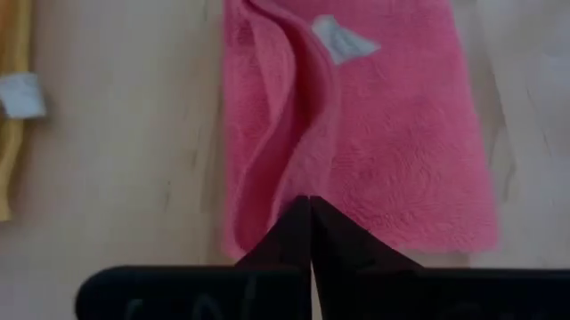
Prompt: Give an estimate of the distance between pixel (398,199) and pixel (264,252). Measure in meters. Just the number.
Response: 0.098

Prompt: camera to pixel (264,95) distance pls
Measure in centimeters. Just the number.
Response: 14.5

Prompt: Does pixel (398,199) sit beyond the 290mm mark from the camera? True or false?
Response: false

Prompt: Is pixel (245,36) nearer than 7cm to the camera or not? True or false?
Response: false

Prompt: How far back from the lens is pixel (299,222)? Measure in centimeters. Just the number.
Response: 8.0

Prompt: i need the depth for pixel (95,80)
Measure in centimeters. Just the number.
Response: 14.1

